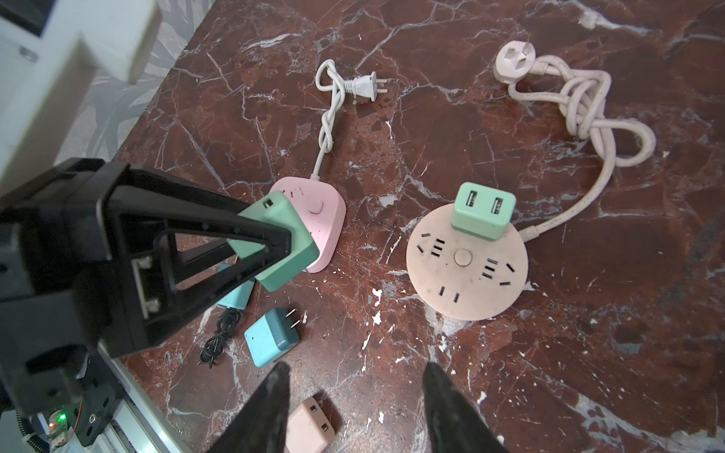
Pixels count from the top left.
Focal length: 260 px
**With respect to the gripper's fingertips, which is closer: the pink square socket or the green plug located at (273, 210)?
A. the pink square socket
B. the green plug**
B.

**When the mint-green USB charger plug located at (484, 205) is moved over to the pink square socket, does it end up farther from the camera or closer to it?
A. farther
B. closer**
A.

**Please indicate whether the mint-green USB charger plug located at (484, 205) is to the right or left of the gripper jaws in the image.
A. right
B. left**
A.

